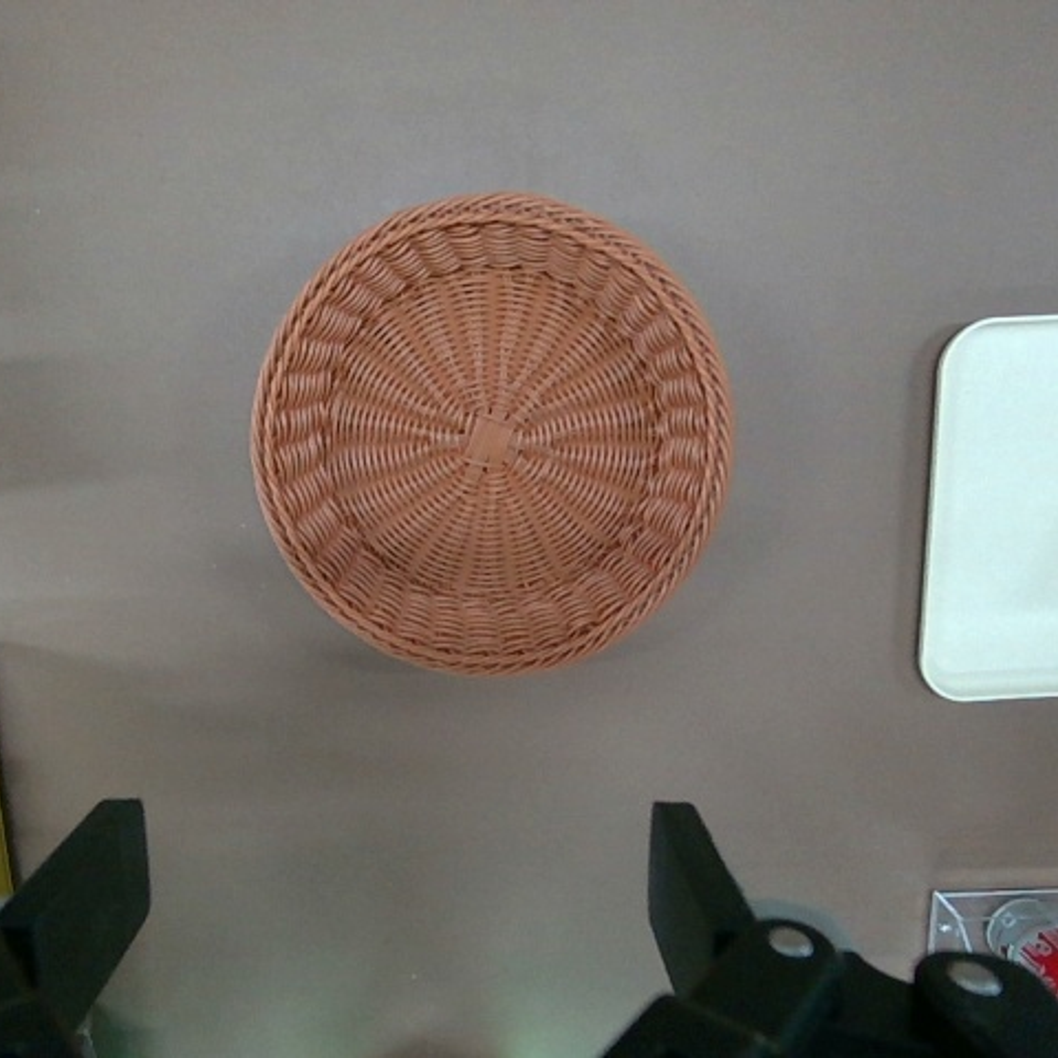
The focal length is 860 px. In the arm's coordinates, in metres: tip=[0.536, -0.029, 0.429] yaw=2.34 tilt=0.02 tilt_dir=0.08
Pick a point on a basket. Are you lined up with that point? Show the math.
Basket: at (494, 408)
Spot straight below the gripper: (454, 507)
Offset right in the picture ~ 0.028 m
Offset up in the picture ~ 0.065 m
Picture right, in the arm's axes = (cos(yaw), sin(yaw)) = (cos(2.34), sin(2.34)) = (-0.696, 0.718)
Picture up, in the arm's axes = (-sin(yaw), cos(yaw)) = (-0.718, -0.696)
Move = offset right * picture right + offset up * picture up = 0.028 * (-0.696, 0.718) + 0.065 * (-0.718, -0.696) = (-0.066, -0.025) m
Goal = tip + move = (0.536, -0.029) + (-0.066, -0.025) = (0.470, -0.054) m
Distance to move = sqrt((-0.066)**2 + (-0.025)**2) = 0.071 m
Lined up (within 0.02 m)? 0.071 >= 0.02, so no
